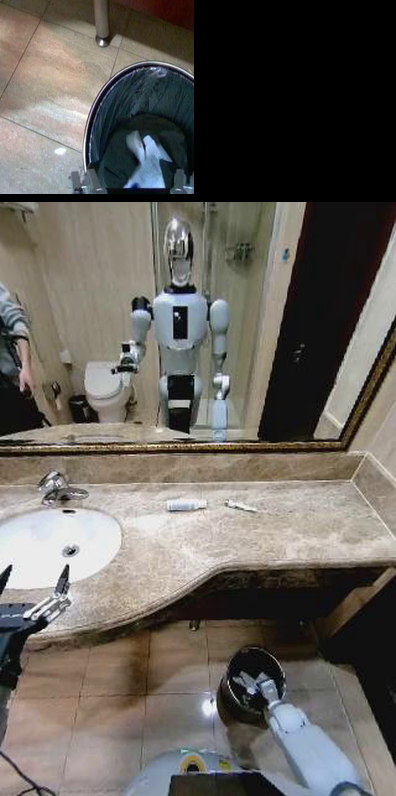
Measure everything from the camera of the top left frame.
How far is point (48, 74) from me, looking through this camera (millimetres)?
627 mm
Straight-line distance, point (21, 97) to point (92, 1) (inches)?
14.4 in
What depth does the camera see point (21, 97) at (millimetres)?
608 mm
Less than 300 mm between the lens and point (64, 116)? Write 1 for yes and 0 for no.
0
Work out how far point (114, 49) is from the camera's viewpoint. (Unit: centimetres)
63.7 cm
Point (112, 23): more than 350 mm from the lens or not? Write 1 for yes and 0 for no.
1
